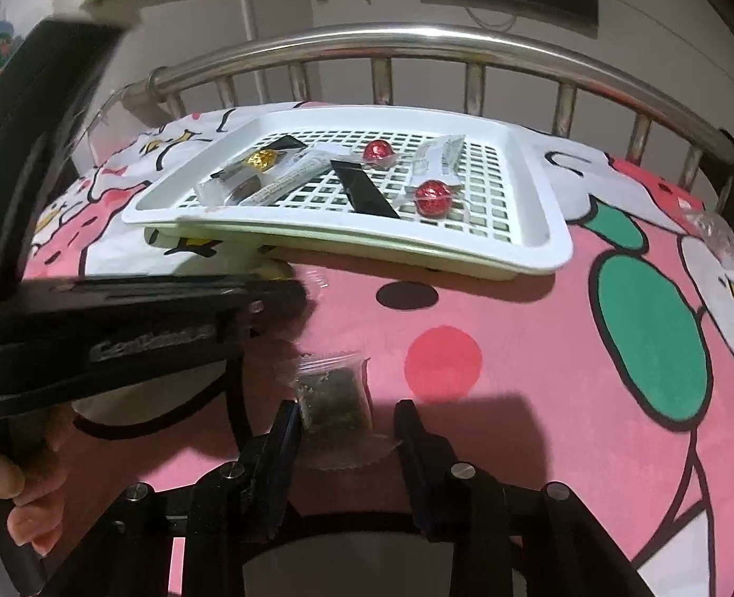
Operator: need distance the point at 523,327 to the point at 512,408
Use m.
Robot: 0.047 m
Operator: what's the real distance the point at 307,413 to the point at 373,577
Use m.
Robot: 0.067 m
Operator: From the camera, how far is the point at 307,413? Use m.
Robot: 0.111 m
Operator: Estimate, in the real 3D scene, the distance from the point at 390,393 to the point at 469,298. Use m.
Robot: 0.070 m
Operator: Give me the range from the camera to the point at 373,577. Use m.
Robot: 0.081 m
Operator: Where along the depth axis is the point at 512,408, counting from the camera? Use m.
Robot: 0.125 m
